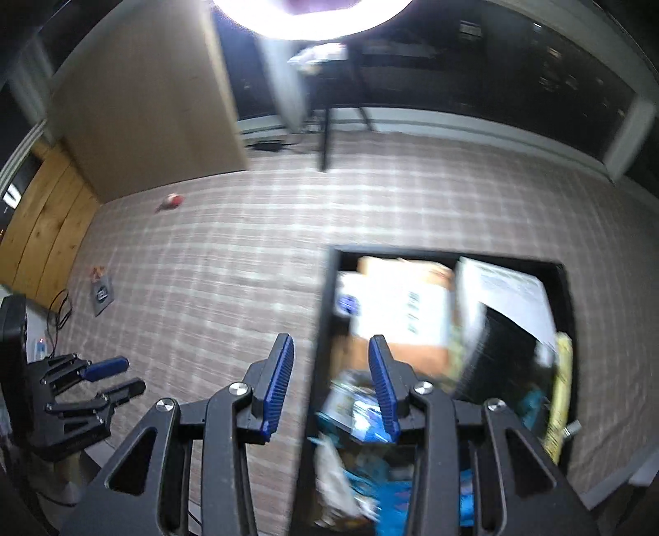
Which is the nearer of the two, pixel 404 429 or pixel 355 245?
pixel 404 429

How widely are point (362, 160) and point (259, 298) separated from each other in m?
0.282

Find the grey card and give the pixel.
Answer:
[101, 295]

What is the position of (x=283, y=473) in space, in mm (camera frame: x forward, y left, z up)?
(221, 53, -230)

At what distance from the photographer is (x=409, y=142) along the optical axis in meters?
0.411

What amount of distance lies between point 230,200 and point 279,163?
0.111 metres

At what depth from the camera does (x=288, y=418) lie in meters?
0.250

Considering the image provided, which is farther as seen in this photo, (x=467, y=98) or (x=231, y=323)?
(x=467, y=98)

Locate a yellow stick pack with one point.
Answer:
(562, 391)

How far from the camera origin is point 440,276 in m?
0.215

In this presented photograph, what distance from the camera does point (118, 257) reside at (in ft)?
1.292

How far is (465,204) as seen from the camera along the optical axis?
0.340 m

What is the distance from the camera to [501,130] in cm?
39.1

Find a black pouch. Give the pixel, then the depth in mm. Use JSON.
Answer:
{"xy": [510, 354], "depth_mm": 160}

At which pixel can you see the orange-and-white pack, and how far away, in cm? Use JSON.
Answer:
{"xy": [403, 313], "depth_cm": 20.4}

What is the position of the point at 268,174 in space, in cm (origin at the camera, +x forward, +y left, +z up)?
(41.5, 10.9, 17.4)

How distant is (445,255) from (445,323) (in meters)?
0.104

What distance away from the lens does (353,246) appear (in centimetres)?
28.2

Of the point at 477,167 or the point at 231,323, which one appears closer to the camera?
the point at 231,323

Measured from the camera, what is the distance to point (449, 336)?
0.631 feet

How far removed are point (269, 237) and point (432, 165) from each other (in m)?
0.294

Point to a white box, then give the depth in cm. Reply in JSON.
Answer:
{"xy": [510, 288], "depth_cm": 22.8}
